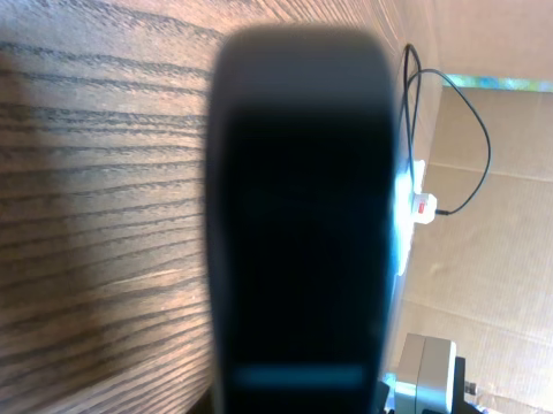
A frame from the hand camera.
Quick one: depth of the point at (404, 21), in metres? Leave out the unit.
0.426
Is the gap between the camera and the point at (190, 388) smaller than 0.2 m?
yes
